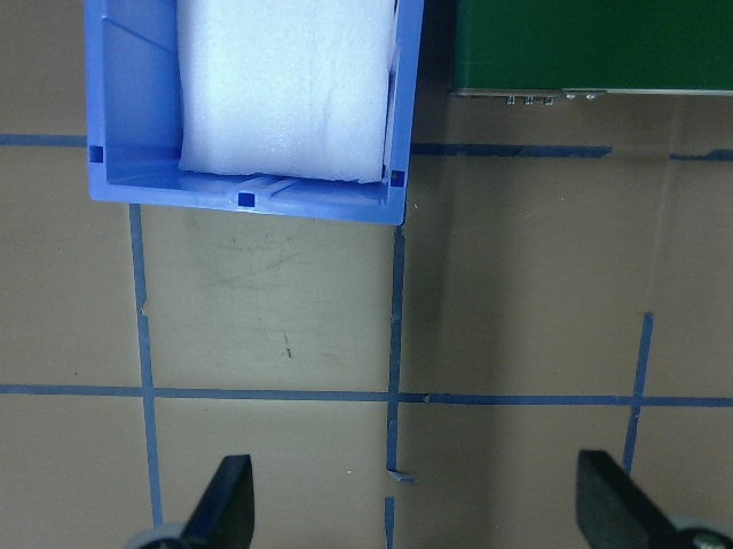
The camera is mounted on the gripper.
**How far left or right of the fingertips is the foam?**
left by 80 millimeters

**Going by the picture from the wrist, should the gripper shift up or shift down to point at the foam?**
up

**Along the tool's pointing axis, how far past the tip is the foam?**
282 millimeters

